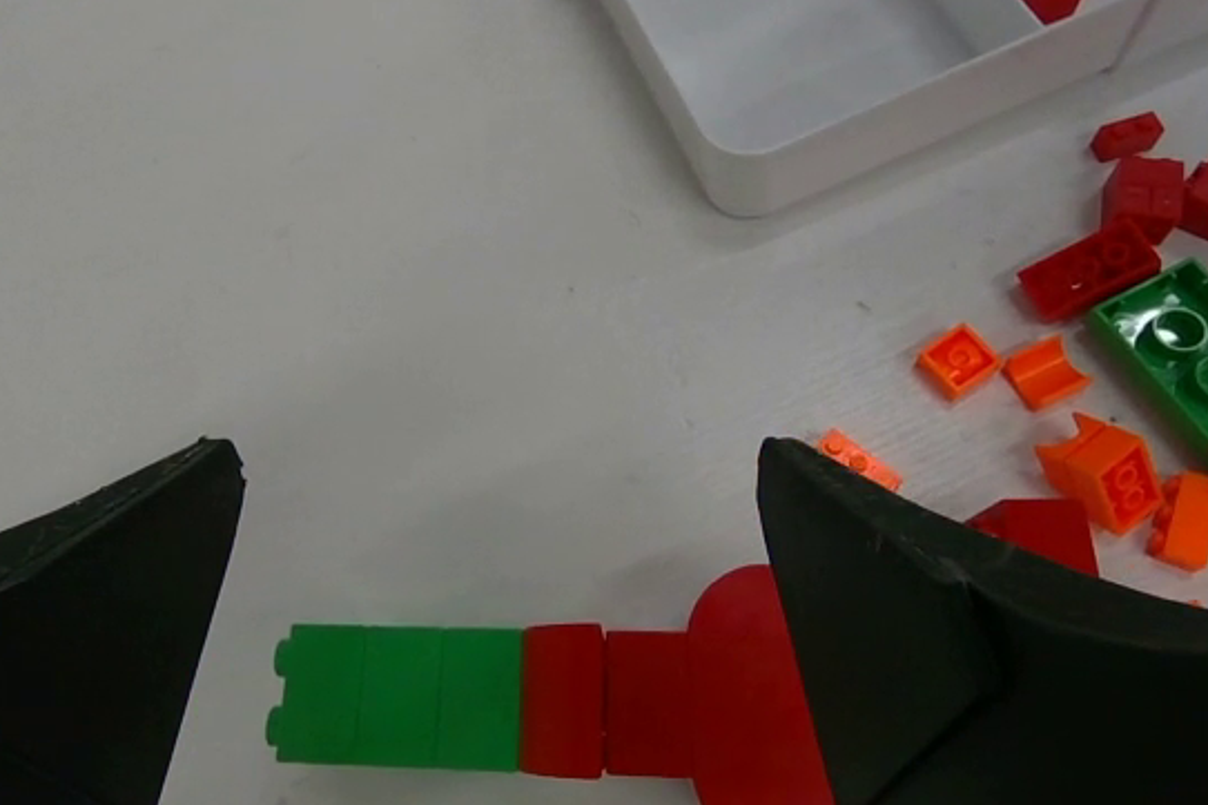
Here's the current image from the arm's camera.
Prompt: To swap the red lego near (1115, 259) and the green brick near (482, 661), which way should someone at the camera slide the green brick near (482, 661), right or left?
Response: right

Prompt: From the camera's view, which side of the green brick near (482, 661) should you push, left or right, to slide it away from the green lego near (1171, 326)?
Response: right

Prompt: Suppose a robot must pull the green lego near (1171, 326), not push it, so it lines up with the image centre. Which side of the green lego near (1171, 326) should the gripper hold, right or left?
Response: left

